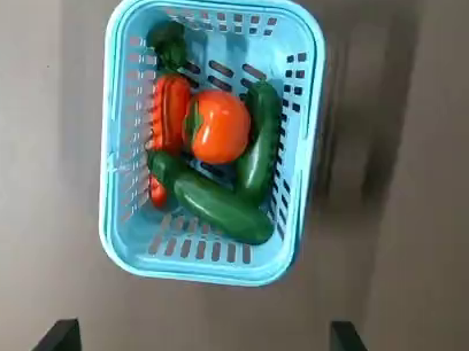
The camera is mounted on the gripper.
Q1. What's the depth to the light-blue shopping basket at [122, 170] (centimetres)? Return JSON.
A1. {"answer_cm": 45}

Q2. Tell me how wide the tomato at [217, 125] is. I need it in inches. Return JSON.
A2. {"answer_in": 3}

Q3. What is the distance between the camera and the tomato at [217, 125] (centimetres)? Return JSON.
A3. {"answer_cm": 48}

